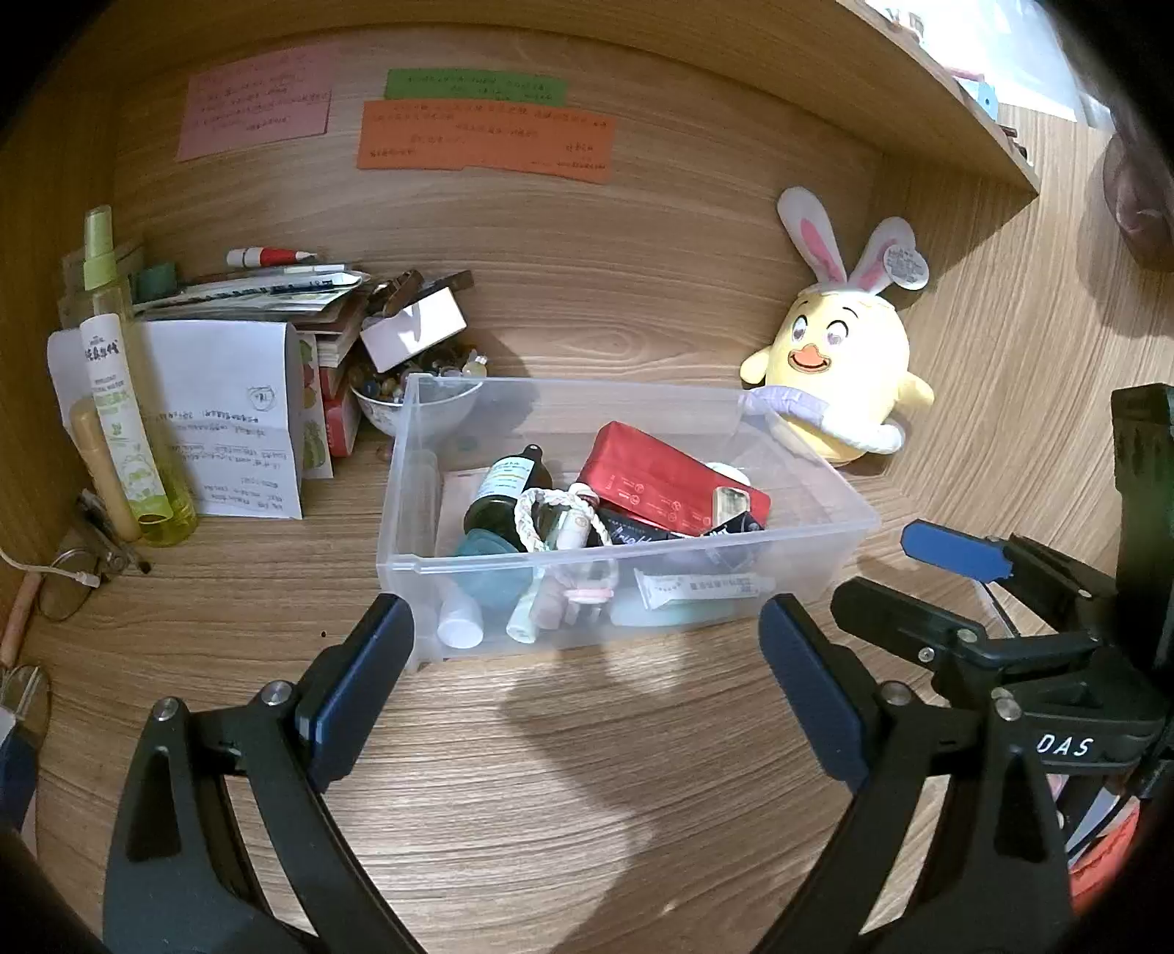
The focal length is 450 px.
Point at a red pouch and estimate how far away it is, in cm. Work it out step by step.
Pixel: (633, 472)
Edge pixels: (591, 450), (711, 510)
Span in pixels = √((711 − 591)² + (510 − 450)²) = 134 px
Real span ≈ 8.9 cm
Distance from the camera = focal length × real span ÷ span in pixels = 450 × 8.9 ÷ 134 = 29.9 cm
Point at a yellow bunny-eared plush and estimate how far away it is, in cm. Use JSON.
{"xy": [841, 346], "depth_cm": 34.2}
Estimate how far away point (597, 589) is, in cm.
18.5
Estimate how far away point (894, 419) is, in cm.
40.4
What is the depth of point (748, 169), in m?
0.341
